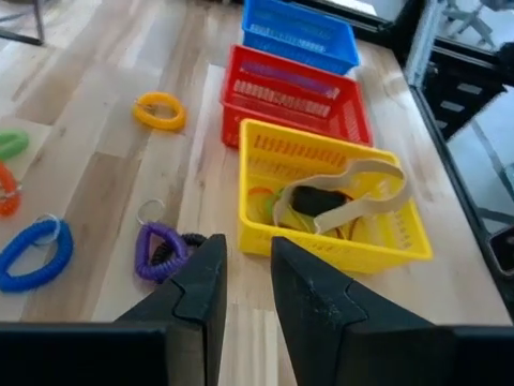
> What direction, left or right, puts the gripper in line with the yellow basket at 334,210?
Should be right.
> How far across, left or right, is the red basket at 295,94 from the jaws?
8.1 centimetres to the right to line up with the red basket at 295,94.
> Along the gripper's forward direction, how far do the fingertips have left to the red basket at 295,94?
About 32.9 centimetres, forward only.
